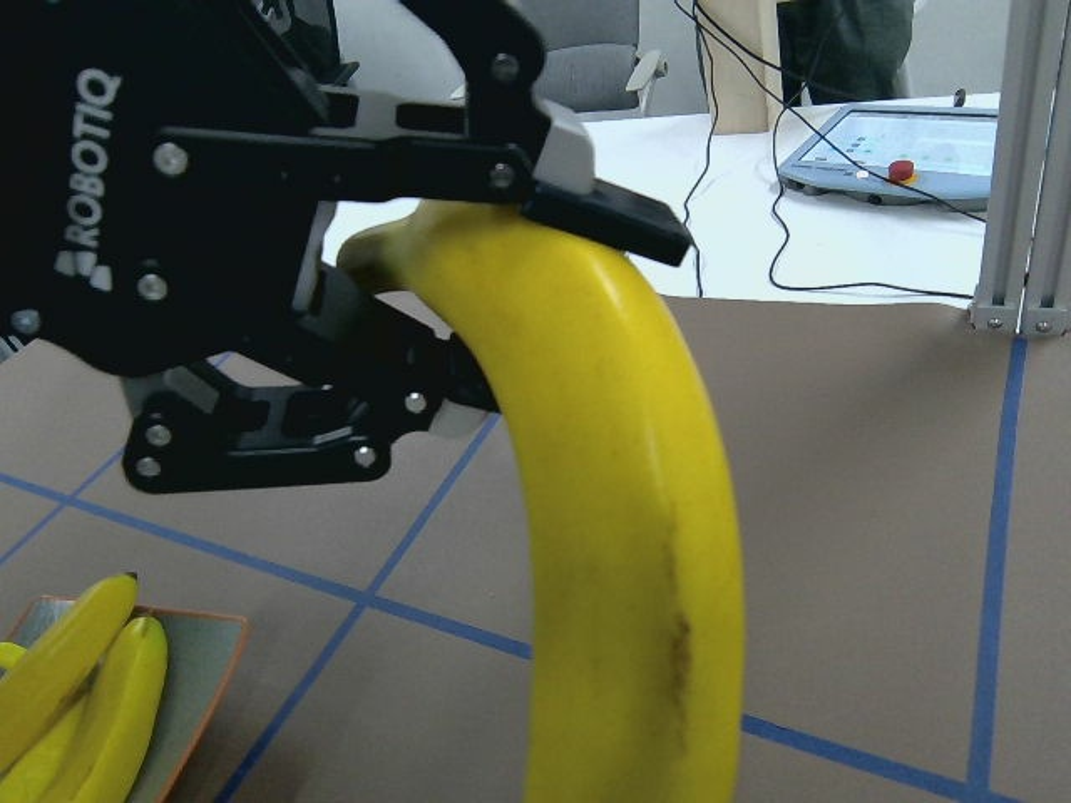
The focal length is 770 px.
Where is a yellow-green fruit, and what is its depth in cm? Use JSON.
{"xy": [39, 686], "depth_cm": 48.2}
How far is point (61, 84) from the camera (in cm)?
13.4
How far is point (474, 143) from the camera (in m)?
0.147
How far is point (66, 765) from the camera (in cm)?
46.3
